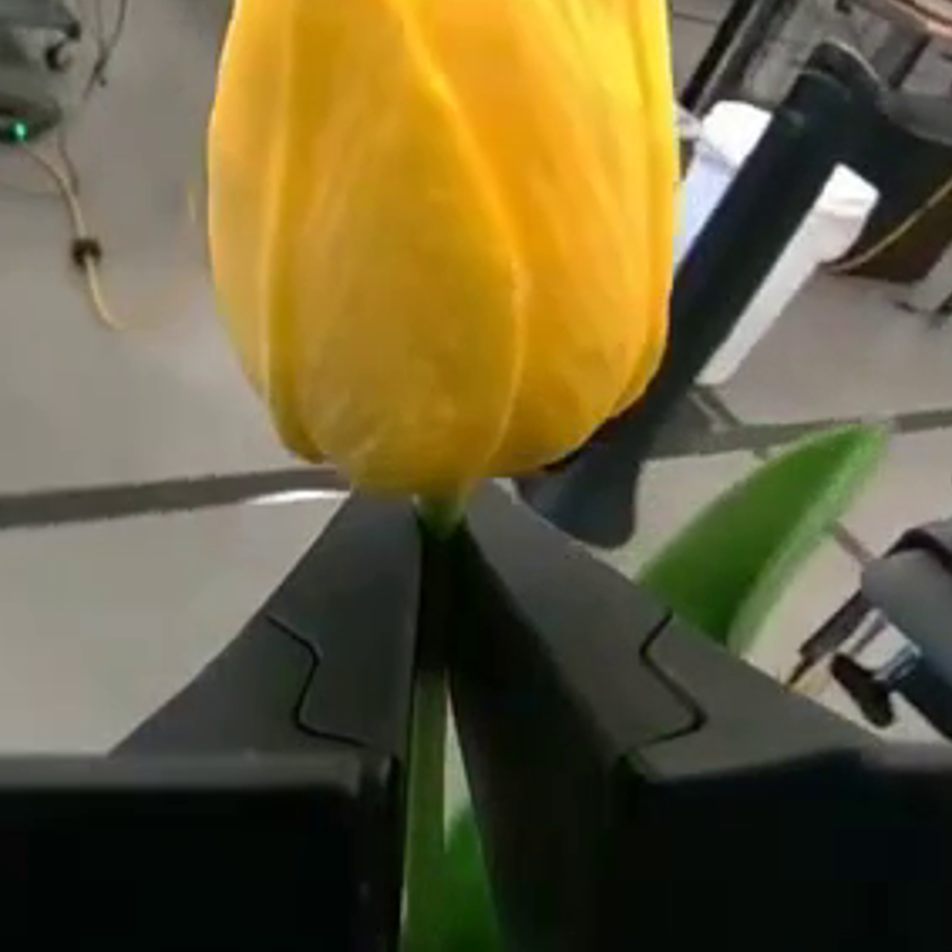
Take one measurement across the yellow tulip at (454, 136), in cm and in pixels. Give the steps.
Physical size ≈ 3.8 cm
Opposite edges: (206, 136), (674, 136)
Size in pixels = 674 - 206 = 468 px
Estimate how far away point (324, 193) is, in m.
0.082
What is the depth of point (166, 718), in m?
0.062
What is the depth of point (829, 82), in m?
1.705
